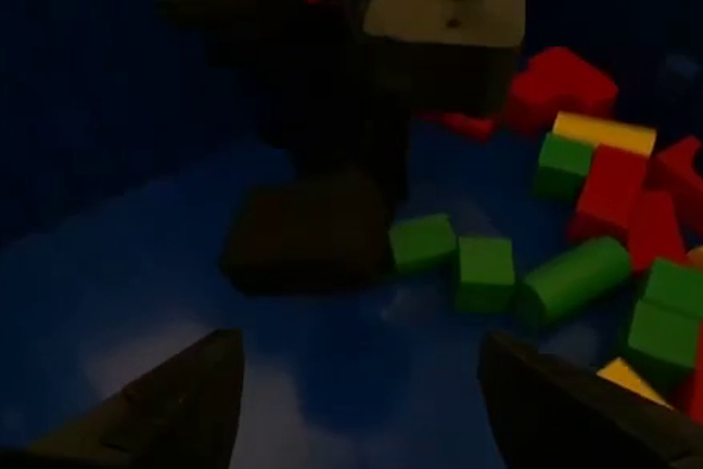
Gust hitting the yellow block at (x=593, y=130) on its centre-facing side: would it move right or left in the photo?
1) left
2) right
-> 2
Laying a cloth over one half of the frame, right or left, which half leaves the yellow block at (x=593, y=130) uncovered?
1) left
2) right
-> 1
